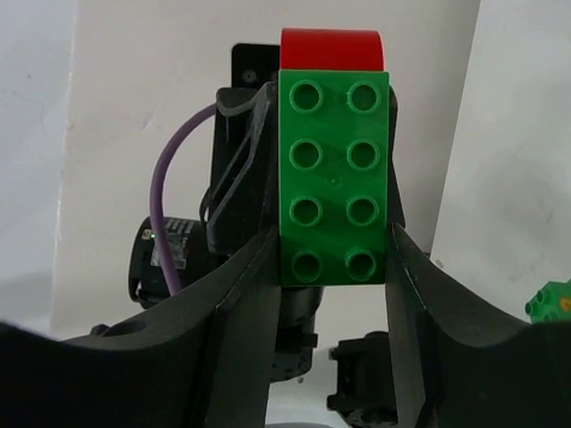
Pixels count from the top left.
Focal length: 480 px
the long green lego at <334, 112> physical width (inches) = 1.2
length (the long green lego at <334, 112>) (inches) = 2.4
